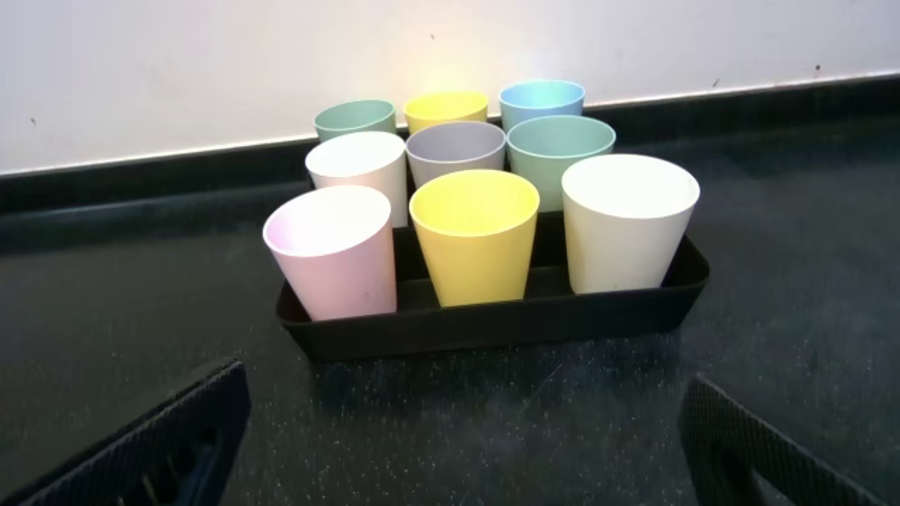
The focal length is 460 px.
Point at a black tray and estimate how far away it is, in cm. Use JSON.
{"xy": [557, 315], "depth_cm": 26.9}
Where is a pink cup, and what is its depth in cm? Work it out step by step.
Position in the image: (326, 231)
Edges: (323, 189), (337, 317)
Size in the image = √((337 − 323)² + (317 − 189)²) = 129 px
Physical size ≈ 8.2 cm
Depth = focal length × physical size ÷ size in the image = 460 × 8.2 ÷ 129 = 29.2 cm
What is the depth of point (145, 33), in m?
0.43
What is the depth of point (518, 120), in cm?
38.8
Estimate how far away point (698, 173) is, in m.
0.43
